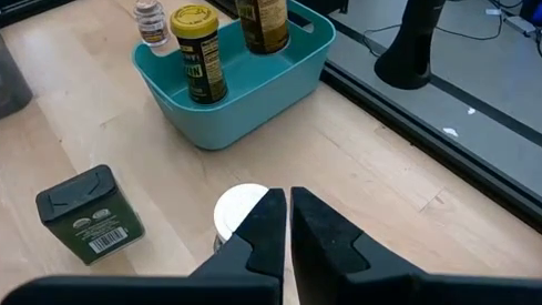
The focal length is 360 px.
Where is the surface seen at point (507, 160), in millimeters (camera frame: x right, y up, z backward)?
(914, -29, -1436)

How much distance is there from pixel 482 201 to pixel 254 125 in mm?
235

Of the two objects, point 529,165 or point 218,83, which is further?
point 529,165

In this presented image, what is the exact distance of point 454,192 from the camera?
1.176 ft

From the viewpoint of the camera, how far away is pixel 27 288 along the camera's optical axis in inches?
1.37

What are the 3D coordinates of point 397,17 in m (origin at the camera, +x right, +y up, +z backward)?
(0.731, 0.786, -2.090)

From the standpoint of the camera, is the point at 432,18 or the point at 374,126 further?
the point at 432,18

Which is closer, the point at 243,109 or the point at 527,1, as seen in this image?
the point at 243,109

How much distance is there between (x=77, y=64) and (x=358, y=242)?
0.523 metres

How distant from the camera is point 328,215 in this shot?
0.084m

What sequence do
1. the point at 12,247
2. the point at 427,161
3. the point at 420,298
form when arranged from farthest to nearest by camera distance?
the point at 427,161
the point at 12,247
the point at 420,298

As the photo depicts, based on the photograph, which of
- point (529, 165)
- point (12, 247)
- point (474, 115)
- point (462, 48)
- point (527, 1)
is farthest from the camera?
point (527, 1)

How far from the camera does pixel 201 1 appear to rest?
23.00 inches

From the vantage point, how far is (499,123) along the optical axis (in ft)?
5.113

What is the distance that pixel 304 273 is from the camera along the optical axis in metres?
0.084

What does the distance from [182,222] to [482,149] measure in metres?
1.466

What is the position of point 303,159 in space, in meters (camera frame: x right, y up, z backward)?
(0.033, -0.007, -0.383)

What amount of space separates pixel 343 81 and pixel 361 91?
2.6 centimetres

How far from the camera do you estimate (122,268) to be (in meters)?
0.310

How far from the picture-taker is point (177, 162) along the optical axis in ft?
1.250

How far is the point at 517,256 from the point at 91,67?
530 mm

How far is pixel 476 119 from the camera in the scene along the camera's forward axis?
157.7 cm

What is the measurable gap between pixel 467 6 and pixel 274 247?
2.549m
